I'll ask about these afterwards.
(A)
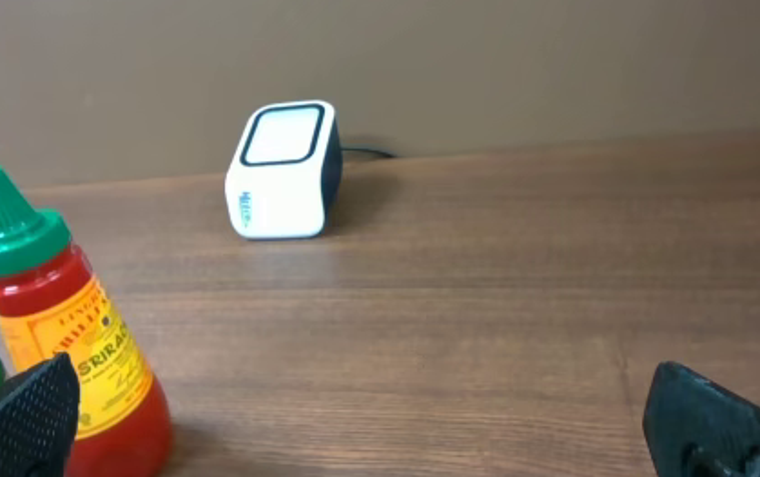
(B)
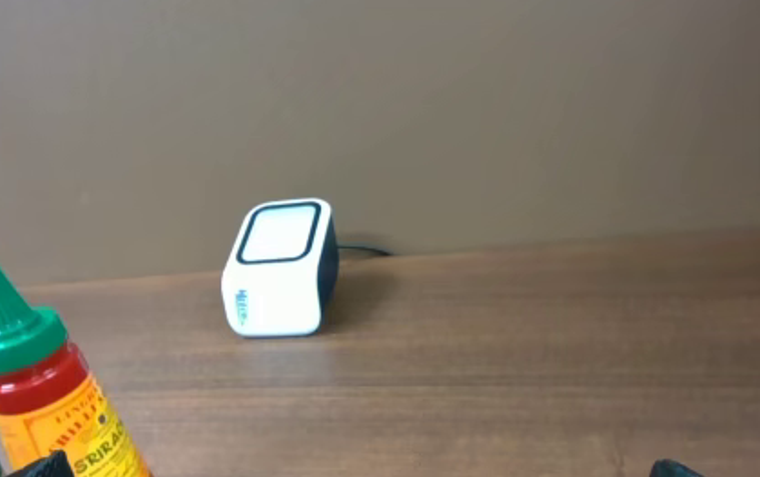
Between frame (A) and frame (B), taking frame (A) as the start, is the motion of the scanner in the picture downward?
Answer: yes
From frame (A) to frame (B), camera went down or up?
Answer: up
